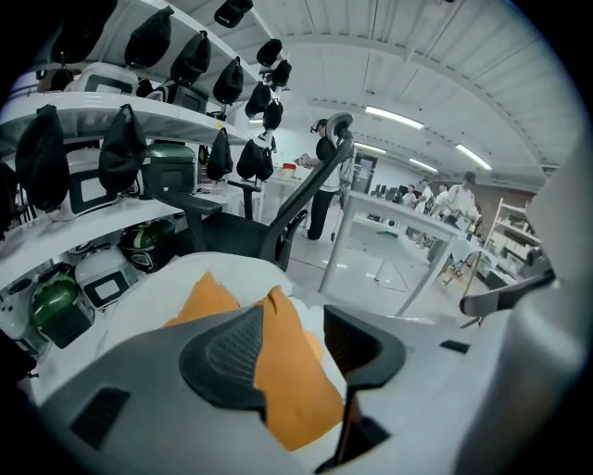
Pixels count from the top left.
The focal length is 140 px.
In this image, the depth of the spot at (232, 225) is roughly 32.2 inches.
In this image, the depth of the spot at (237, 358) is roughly 2.4 inches.
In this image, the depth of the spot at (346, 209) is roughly 23.4 inches.
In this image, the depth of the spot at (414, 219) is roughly 18.5 inches.
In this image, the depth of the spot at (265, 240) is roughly 19.7 inches.
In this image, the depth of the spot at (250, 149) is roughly 30.9 inches.
